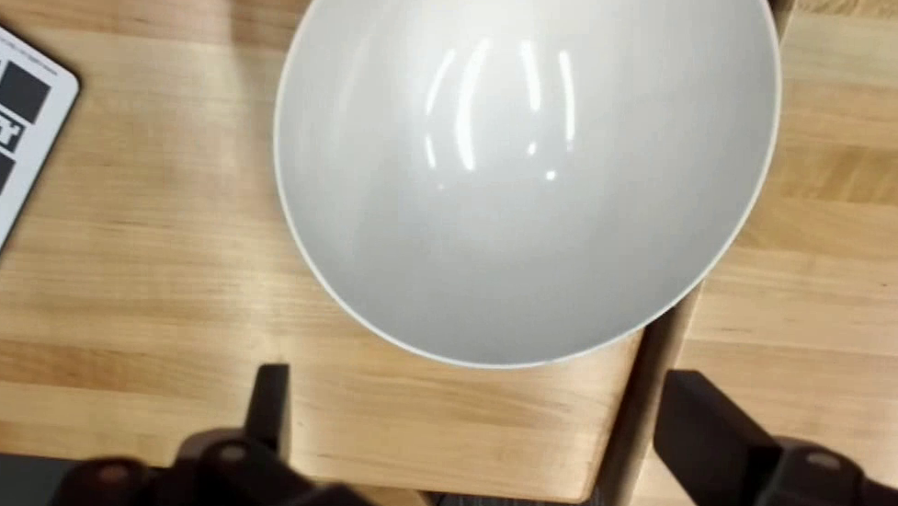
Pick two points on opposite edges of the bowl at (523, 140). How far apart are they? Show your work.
Physical size ≈ 17.5 cm
Opposite edges: (277, 178), (764, 178)
Apparent size = 764 - 277 = 487 px
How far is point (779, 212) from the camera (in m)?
0.325
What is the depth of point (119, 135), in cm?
30.8
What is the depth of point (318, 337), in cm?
35.5
